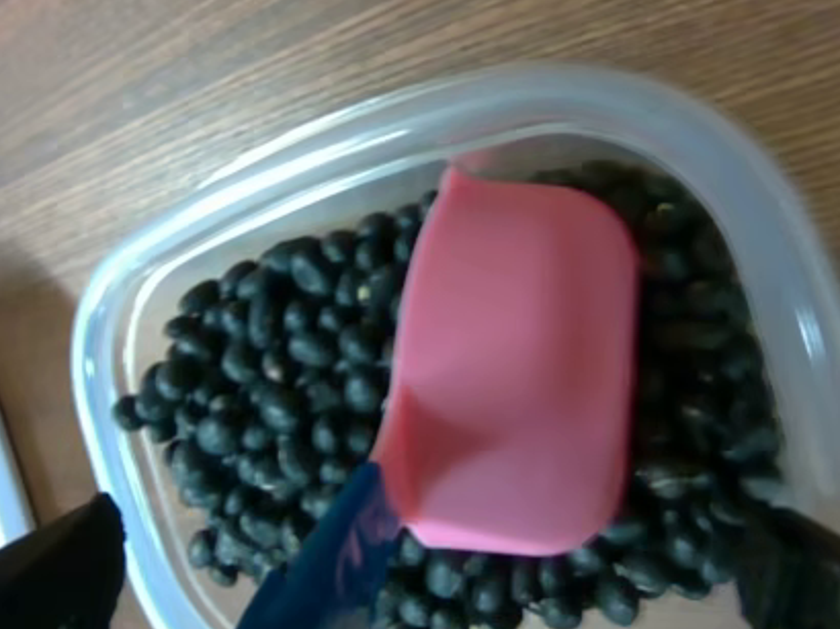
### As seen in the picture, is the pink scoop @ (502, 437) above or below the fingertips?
Above.

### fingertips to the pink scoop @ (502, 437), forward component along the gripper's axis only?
1.9 cm.

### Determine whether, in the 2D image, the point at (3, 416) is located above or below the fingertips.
Above.

